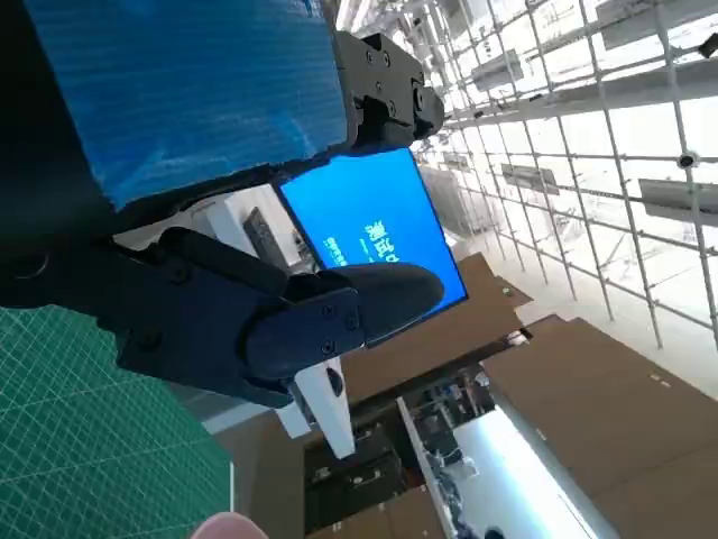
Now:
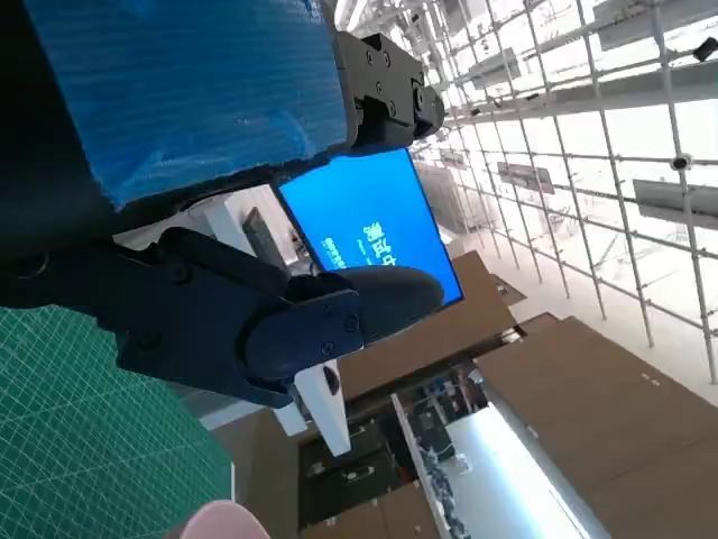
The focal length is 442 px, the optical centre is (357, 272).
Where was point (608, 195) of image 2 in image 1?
[614, 195]
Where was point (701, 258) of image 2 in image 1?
[710, 257]
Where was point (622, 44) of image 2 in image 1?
[625, 43]
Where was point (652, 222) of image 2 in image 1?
[659, 222]
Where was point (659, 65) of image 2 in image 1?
[663, 63]
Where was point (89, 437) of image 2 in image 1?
[78, 432]
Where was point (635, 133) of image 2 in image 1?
[640, 131]
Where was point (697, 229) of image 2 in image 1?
[705, 228]
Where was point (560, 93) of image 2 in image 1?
[563, 93]
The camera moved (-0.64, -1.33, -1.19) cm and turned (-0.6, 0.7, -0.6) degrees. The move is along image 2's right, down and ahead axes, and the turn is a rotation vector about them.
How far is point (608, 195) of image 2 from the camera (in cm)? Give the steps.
In image 1: (614, 195)
Lens distortion: small
Without the rotation = (614, 195) rotated by (0.6, -0.7, 0.6) degrees = (608, 193)
Disparity in y = 193 - 195 = -2 px, too small to triangulate
Estimated depth: about 334.9 cm
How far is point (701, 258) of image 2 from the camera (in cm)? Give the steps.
In image 1: (710, 257)
Lens distortion: small
Without the rotation = (710, 257) rotated by (0.6, -0.7, 0.6) degrees = (702, 256)
Disparity in y = 256 - 258 = -2 px, too small to triangulate
Estimated depth: about 288.8 cm
